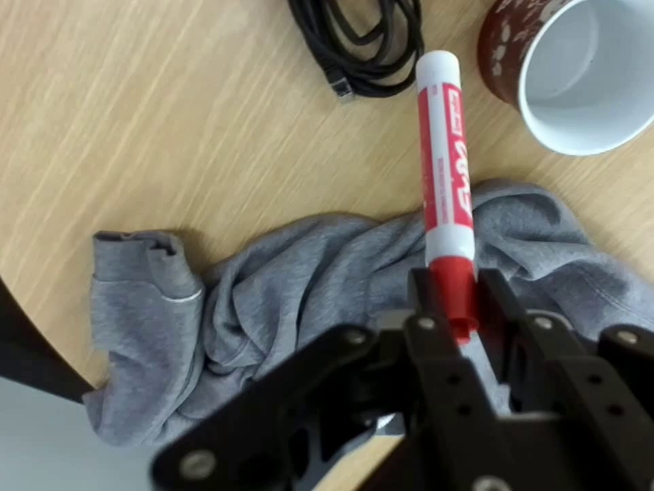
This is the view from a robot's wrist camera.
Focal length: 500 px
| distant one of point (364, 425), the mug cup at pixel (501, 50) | The mug cup at pixel (501, 50) |
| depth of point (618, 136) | 0.281 metres |
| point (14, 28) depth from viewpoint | 0.340 metres |
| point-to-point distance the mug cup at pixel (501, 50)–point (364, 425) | 0.264 metres |
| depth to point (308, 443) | 0.100 metres |
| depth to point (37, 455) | 1.284 metres |
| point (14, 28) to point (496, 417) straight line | 0.383 metres |
